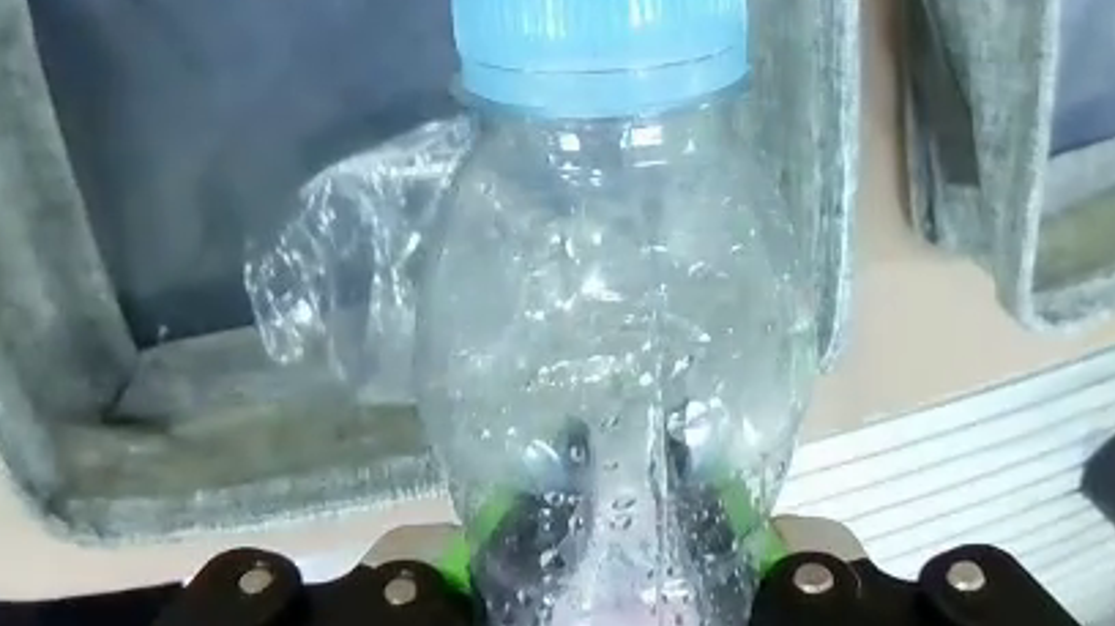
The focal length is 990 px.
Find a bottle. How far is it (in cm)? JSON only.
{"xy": [616, 302], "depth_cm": 10.1}
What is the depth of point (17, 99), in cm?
29.5
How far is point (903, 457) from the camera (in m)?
0.677
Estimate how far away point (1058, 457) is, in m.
0.731
